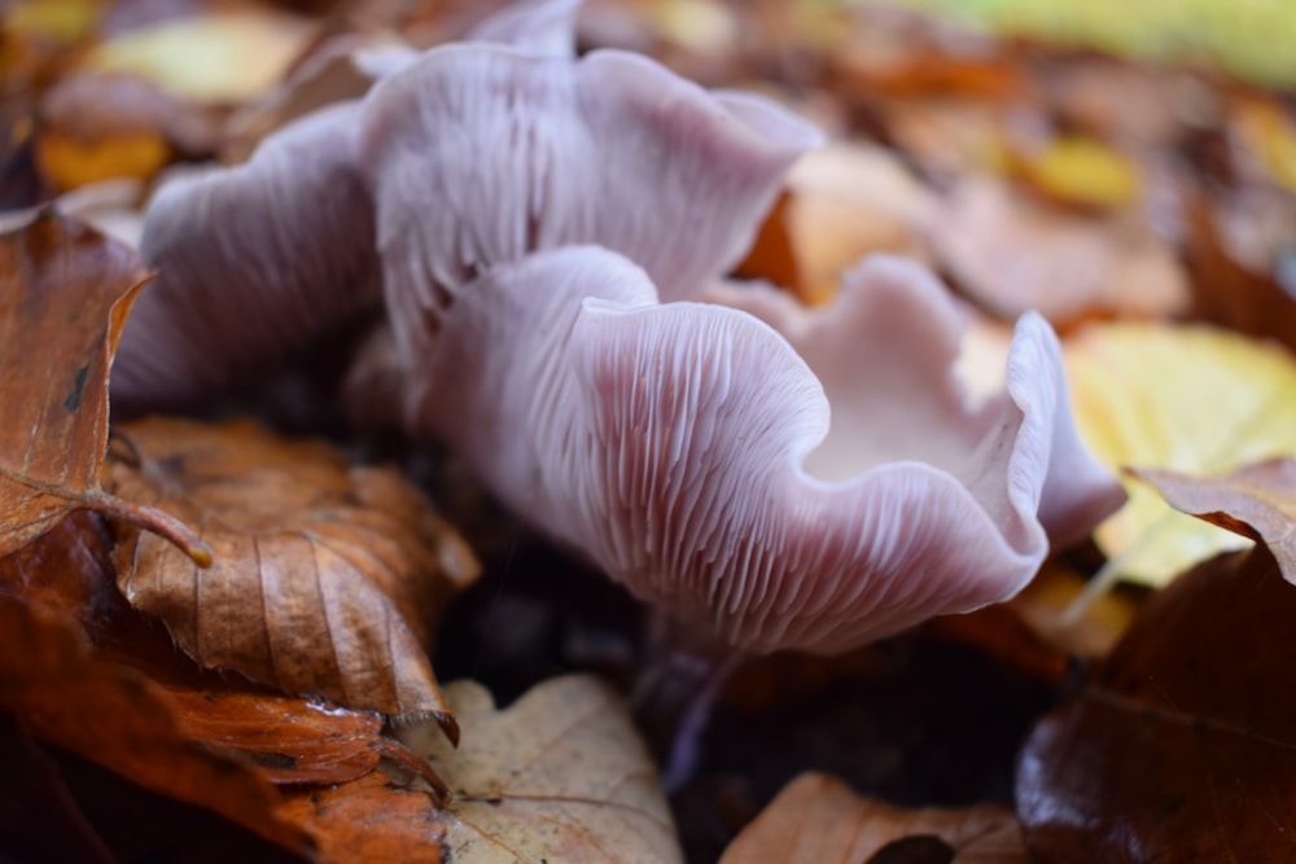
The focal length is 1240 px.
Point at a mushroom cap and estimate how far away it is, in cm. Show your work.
Pixel: (443, 202)
Endpoints: (143, 295), (791, 114)
Span in pixels = sqrt((791 - 143)**2 + (295 - 114)**2) = 673 px
True span ~ 9.7 cm
Distance from the camera = focal length * true span / span in pixels = 1240 * 9.7 / 673 = 17.9 cm
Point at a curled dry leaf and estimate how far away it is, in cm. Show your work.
Pixel: (293, 564)
Endpoints: (114, 463), (456, 732)
Span in pixels = sqrt((456 - 114)**2 + (732 - 463)**2) = 435 px
True span ~ 5.7 cm
Distance from the camera = focal length * true span / span in pixels = 1240 * 5.7 / 435 = 16.2 cm
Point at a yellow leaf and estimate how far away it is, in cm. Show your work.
Pixel: (209, 53)
Endpoints: (87, 61), (305, 45)
Span in pixels = sqrt((305 - 87)**2 + (61 - 45)**2) = 219 px
True span ~ 5.6 cm
Distance from the camera = focal length * true span / span in pixels = 1240 * 5.6 / 219 = 31.7 cm
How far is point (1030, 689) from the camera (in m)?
0.204
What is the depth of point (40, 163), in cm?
24.3
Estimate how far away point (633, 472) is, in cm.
15.3
